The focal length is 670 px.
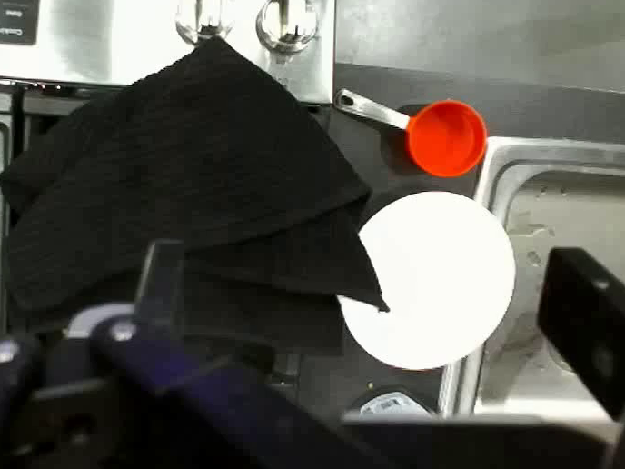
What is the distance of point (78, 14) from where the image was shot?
1.734ft

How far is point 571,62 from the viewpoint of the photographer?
1684 mm

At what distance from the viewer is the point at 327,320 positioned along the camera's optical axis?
536mm

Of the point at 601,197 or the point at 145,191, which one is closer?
the point at 145,191

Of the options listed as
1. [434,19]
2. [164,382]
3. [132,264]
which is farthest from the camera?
[434,19]

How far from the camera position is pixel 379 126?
2.103 ft

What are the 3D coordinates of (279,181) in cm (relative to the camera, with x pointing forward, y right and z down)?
(50.7, -2.6, -4.1)

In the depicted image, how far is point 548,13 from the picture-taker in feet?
5.403

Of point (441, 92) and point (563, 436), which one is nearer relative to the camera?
point (563, 436)

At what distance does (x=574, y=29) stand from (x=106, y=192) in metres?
1.492

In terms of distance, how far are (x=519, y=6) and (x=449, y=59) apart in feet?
0.695

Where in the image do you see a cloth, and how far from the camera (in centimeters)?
(197,156), 50.0 centimeters

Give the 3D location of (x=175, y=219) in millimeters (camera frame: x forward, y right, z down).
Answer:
(494, -103, -11)

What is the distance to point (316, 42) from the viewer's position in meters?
0.582

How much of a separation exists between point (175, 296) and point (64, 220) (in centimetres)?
39.3

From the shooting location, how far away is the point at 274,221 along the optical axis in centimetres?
49.9

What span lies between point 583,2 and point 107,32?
1451mm

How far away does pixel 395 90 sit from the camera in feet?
2.124
